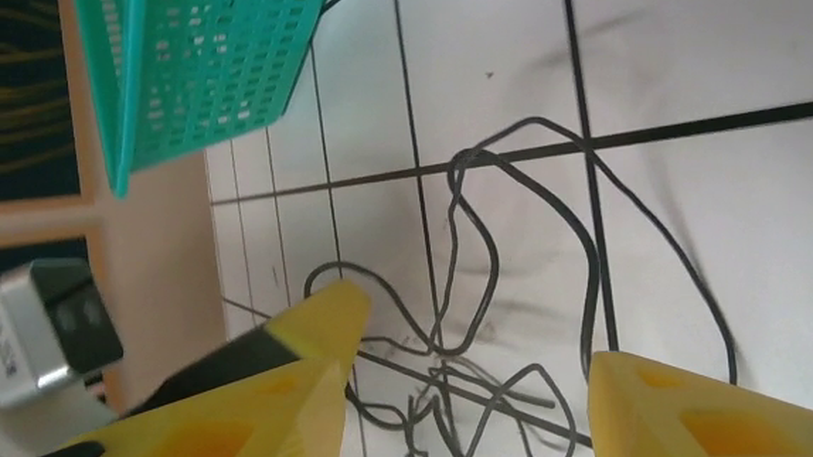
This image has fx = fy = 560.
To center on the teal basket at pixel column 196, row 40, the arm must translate left.
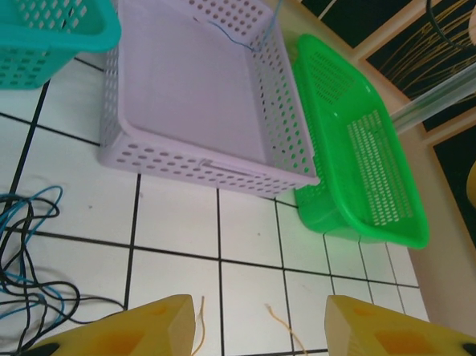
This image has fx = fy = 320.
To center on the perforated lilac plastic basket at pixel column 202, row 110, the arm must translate left.
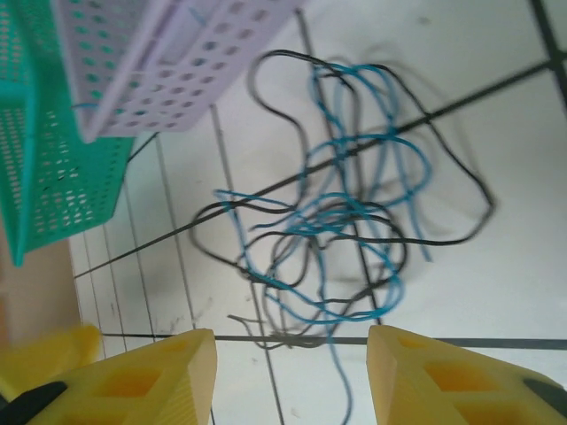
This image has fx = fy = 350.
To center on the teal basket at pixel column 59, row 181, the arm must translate left.
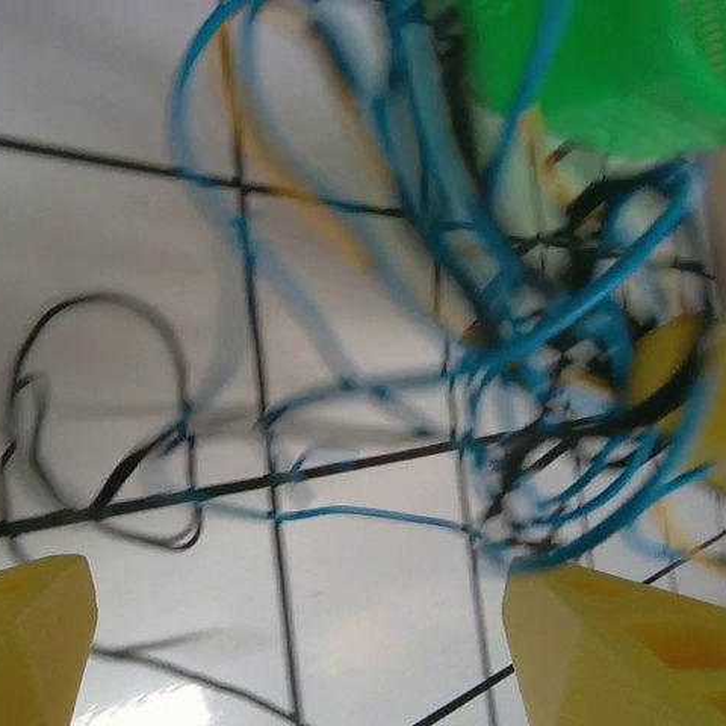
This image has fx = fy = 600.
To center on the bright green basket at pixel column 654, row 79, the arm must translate right.
